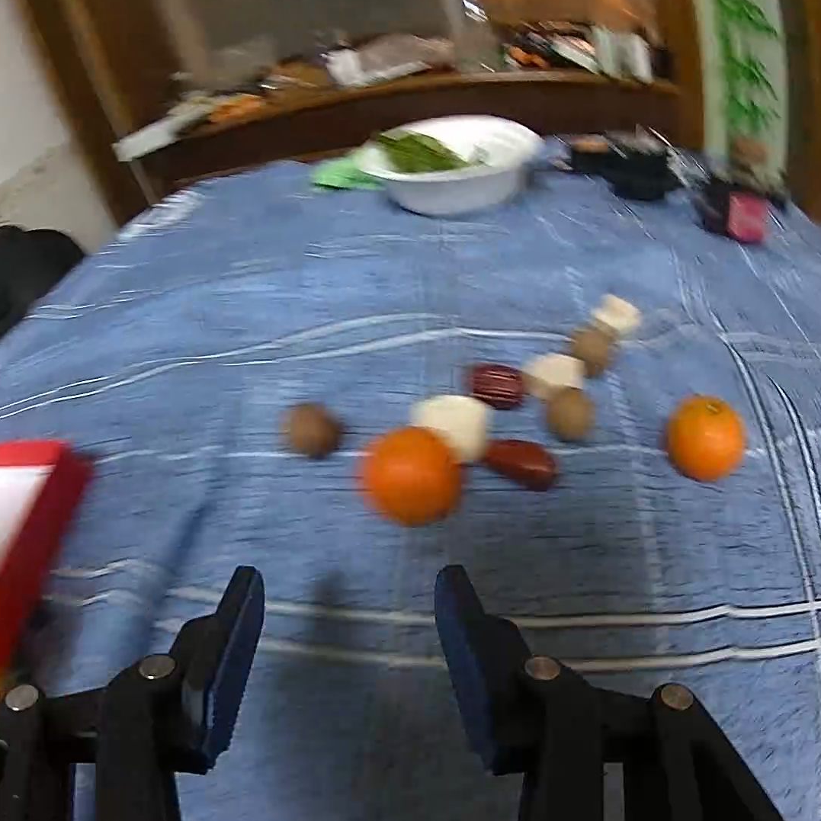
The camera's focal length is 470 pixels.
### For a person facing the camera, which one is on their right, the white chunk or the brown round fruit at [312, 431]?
The brown round fruit.

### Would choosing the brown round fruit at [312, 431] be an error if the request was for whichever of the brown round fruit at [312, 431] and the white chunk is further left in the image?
No.

